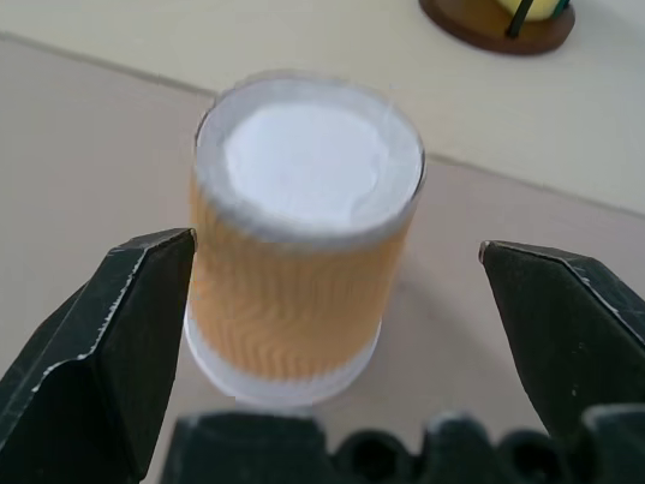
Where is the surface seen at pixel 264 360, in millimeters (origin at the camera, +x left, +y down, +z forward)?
(16, 34, 135)

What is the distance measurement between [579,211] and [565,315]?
177 mm

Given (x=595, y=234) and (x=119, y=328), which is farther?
(x=595, y=234)

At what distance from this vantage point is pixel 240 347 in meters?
0.134

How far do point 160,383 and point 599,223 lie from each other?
220 mm

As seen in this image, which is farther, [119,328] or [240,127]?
[240,127]

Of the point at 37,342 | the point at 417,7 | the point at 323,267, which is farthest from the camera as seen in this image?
the point at 417,7

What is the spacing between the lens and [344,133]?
123 mm

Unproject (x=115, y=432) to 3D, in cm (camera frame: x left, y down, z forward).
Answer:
(2.8, 2.6, 6.4)

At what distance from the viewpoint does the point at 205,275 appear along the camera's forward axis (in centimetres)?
12.3

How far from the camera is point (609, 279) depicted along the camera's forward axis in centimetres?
7.5

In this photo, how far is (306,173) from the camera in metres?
0.112

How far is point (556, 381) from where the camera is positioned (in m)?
0.079

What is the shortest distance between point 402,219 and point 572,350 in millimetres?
49

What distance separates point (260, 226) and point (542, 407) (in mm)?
64

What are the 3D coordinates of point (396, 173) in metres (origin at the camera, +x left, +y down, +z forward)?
(-0.018, -0.017, 0.118)

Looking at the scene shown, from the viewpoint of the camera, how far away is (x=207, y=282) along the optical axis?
12.5 cm

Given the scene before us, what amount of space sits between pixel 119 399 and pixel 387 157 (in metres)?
0.084

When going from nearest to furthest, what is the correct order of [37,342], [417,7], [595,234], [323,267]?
[37,342], [323,267], [595,234], [417,7]

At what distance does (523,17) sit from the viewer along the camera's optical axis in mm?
289

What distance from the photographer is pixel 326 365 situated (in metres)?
0.140

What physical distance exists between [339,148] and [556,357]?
6.8cm

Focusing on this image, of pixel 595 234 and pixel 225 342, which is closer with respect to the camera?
pixel 225 342
